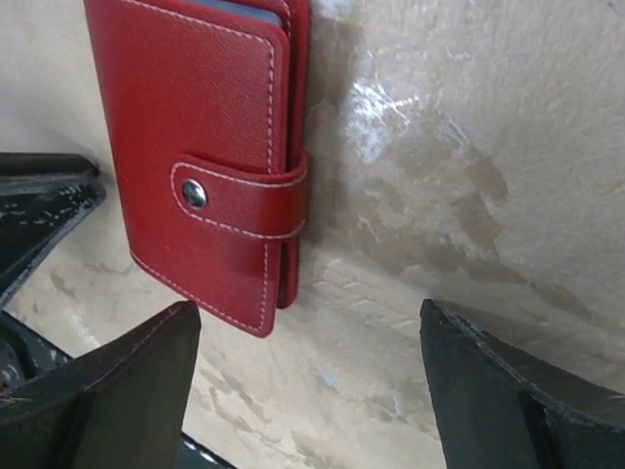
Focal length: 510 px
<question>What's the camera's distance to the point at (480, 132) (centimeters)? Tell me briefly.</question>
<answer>The depth is 11.8 cm.</answer>
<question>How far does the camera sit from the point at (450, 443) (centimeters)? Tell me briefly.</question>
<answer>The point at (450, 443) sits about 11.6 cm away.</answer>
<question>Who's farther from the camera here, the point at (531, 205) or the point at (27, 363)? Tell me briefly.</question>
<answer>The point at (27, 363), I'd say.</answer>
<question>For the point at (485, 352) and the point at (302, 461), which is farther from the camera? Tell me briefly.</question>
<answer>That would be the point at (302, 461).</answer>
